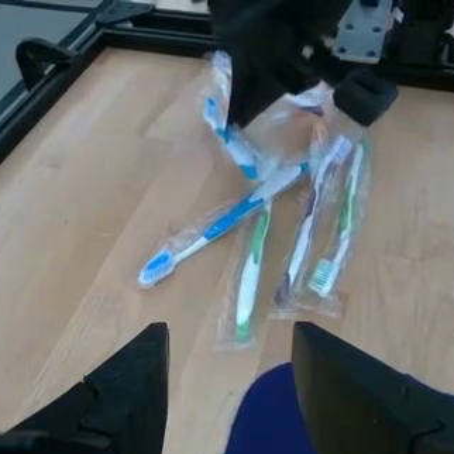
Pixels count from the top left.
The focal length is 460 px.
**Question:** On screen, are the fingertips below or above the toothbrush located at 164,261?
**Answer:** below

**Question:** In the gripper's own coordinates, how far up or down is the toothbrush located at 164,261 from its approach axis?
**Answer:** down by 0.068 meters

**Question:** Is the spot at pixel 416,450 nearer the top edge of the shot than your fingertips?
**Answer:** no

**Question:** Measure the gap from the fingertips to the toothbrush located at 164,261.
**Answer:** 0.247 meters

